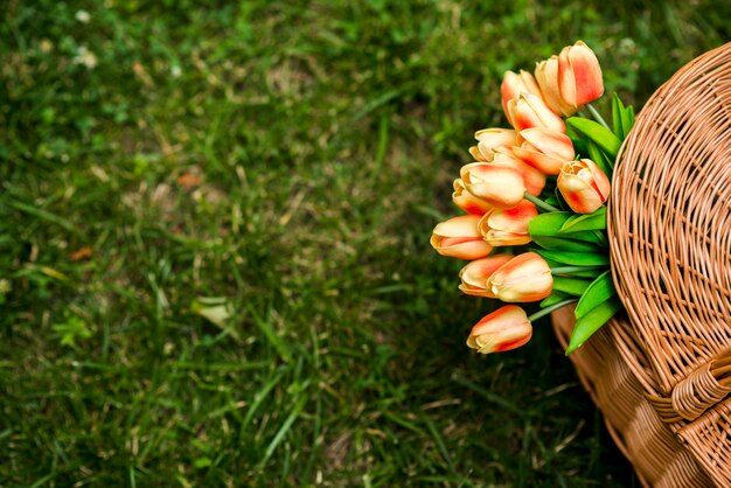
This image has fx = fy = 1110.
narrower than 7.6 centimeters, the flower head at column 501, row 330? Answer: Yep
